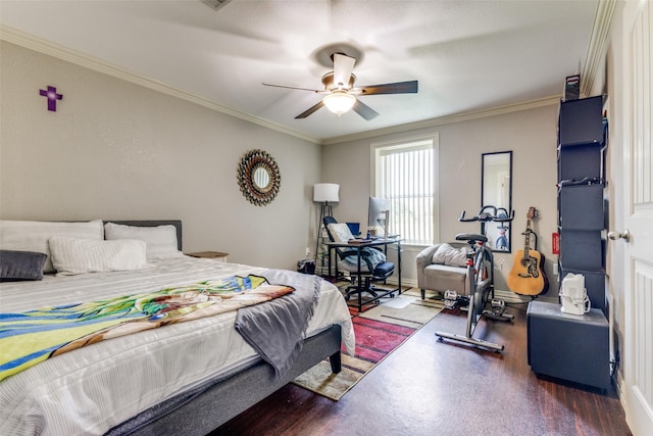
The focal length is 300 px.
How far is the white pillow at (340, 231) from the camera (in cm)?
391.0
